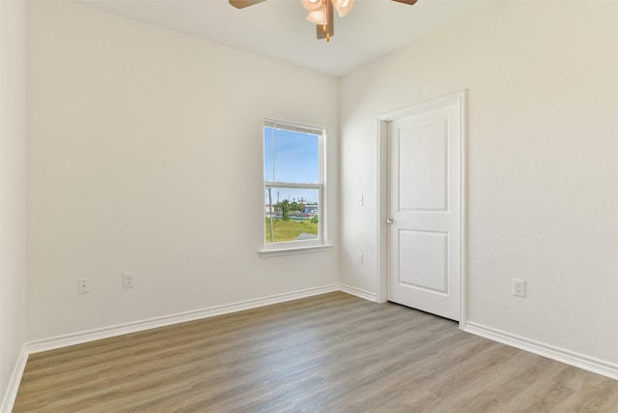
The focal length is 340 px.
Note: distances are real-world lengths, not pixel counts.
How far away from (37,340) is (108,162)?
4.65 ft

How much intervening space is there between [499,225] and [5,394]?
3.28 metres

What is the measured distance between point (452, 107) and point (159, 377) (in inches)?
122

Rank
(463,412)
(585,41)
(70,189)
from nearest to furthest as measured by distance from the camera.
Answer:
(463,412), (585,41), (70,189)

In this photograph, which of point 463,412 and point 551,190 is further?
point 551,190

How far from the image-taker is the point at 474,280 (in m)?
2.79

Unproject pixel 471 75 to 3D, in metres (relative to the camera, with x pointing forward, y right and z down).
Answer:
(2.80, 1.36, -1.09)

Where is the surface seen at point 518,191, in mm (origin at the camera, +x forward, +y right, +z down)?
(2514, 1566, -116)

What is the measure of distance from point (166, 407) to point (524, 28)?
3.39 metres

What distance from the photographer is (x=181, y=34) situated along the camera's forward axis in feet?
10.1

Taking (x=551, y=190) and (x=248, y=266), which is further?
(x=248, y=266)

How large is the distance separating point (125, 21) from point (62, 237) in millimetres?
1829

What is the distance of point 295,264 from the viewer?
382 centimetres

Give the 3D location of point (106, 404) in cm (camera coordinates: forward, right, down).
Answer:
(180, -109, 106)

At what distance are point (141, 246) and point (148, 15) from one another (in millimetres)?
1933

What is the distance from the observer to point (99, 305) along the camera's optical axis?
271 centimetres

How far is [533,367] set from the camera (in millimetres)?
2199

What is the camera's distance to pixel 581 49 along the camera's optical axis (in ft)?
7.19

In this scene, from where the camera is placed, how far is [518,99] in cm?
251

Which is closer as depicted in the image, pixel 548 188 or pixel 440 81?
pixel 548 188

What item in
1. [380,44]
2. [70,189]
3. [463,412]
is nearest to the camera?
[463,412]

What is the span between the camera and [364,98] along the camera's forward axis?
12.5 feet

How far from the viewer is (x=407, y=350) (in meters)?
2.44
